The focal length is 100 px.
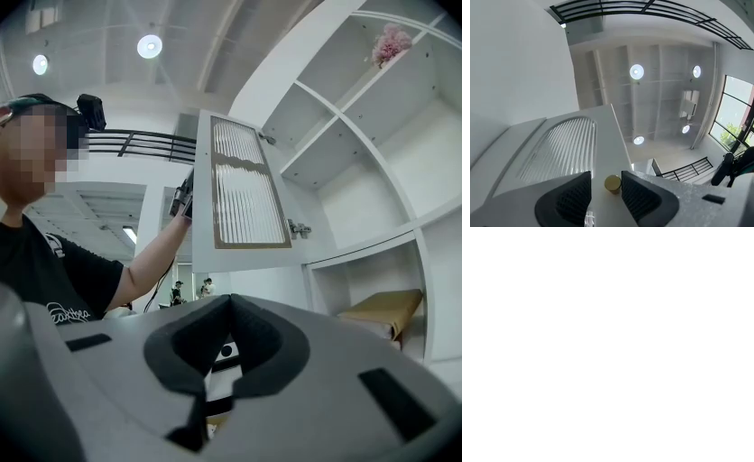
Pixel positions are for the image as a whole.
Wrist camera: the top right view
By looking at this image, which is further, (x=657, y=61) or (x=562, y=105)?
(x=657, y=61)

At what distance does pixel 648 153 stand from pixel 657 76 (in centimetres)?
453.9

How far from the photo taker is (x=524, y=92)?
48.7cm

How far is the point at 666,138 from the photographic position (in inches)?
233.36

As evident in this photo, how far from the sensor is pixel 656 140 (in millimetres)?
5952

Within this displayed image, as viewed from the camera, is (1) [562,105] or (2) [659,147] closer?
(1) [562,105]

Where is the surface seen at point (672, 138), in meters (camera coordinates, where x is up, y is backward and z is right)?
(-1.609, -5.899, 4.151)

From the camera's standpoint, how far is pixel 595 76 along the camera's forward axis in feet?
14.015

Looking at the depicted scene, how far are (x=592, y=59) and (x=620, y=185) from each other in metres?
4.680

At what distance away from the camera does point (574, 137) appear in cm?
23.7

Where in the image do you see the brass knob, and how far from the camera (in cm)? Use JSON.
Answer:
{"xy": [612, 183], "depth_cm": 9.9}

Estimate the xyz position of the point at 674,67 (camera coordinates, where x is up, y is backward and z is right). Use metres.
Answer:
(2.348, -4.162, 3.085)

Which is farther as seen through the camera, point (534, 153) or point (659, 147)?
point (659, 147)

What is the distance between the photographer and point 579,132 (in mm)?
251

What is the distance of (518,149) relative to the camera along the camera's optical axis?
18.8 centimetres

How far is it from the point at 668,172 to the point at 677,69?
5334 mm

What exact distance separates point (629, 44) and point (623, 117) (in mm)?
3503

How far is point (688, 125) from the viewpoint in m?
5.208
